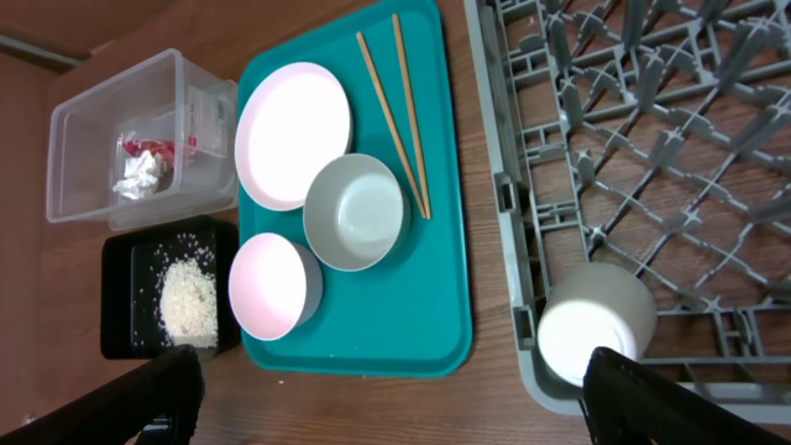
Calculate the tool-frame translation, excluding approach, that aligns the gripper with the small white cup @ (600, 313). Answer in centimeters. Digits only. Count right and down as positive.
12, 8
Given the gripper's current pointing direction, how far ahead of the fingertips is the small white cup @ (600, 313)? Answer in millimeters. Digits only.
121
